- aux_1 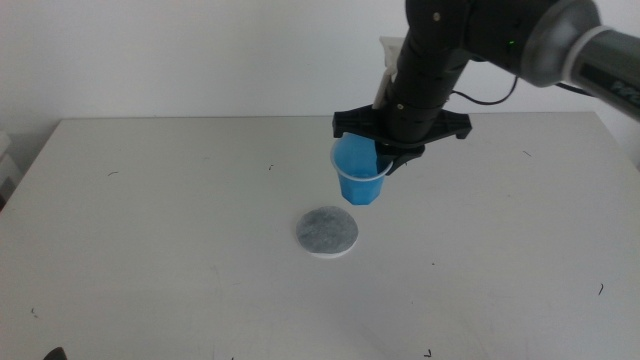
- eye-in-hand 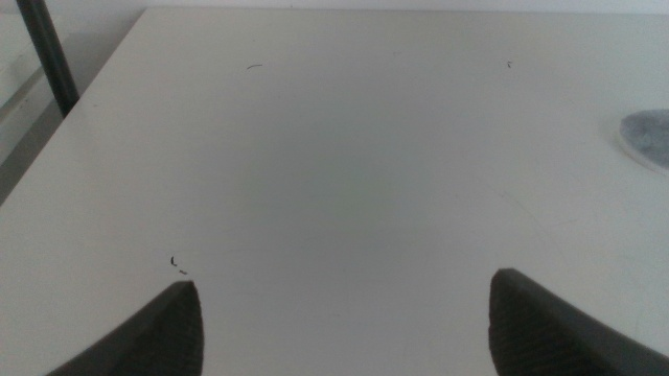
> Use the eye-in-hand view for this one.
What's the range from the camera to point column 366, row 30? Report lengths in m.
0.54 m.
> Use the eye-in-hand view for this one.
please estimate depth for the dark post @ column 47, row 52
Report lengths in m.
0.38 m.
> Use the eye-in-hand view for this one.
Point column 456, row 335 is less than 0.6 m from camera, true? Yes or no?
Yes.
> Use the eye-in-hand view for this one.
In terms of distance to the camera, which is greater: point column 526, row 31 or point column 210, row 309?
Point column 526, row 31.
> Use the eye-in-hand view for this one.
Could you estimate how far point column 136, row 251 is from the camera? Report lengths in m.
0.28 m.
